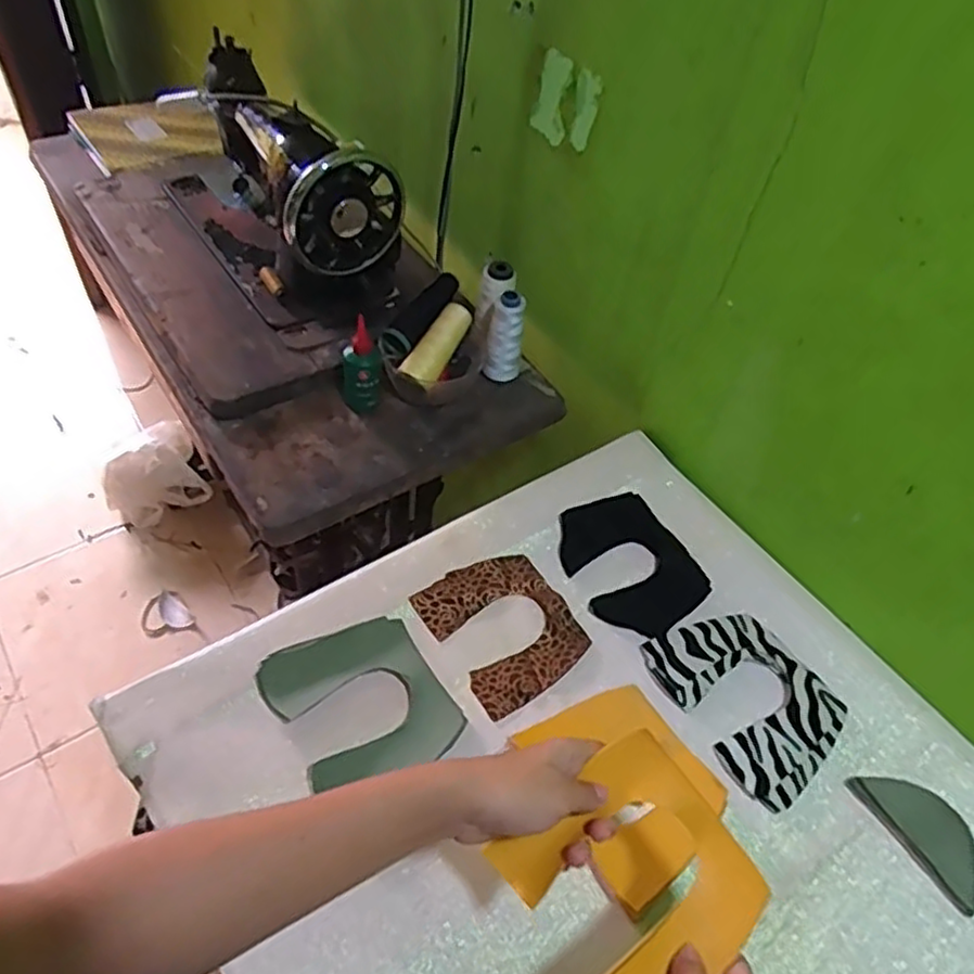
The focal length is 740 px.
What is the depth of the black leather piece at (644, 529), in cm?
73.4
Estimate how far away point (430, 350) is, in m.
0.828
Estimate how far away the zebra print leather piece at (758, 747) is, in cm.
65.5
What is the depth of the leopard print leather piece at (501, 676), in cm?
68.0
